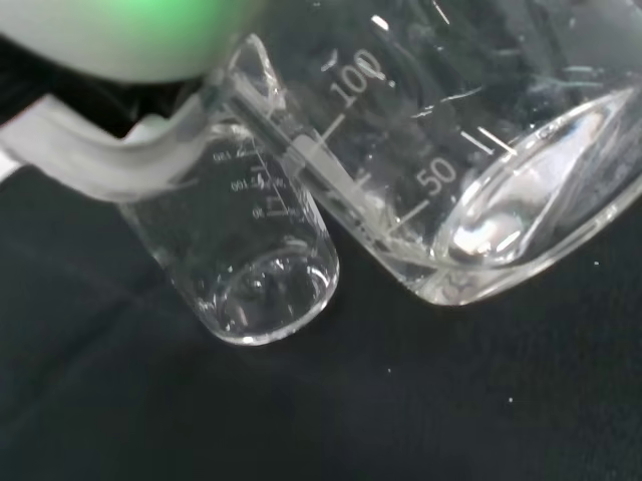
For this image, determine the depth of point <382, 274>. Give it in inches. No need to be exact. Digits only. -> 10
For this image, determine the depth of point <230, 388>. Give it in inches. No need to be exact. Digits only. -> 9
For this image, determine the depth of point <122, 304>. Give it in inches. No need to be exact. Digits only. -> 12
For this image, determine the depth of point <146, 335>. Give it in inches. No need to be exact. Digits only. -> 11
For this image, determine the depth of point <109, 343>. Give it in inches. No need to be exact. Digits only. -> 11
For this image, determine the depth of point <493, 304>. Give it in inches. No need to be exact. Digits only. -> 9
